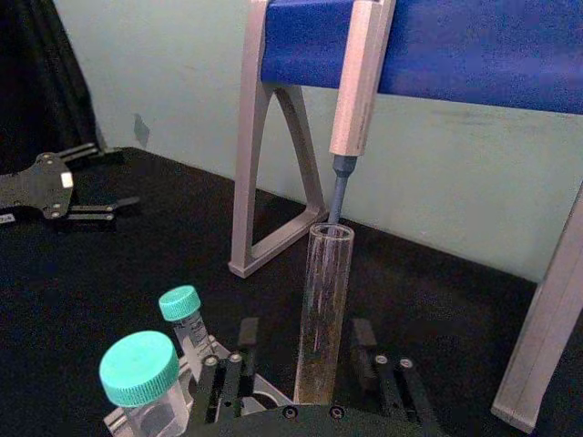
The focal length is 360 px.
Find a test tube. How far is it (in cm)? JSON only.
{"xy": [331, 240], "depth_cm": 13.5}
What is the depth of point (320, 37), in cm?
28.8
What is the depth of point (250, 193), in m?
0.369
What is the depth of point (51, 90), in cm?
81.7
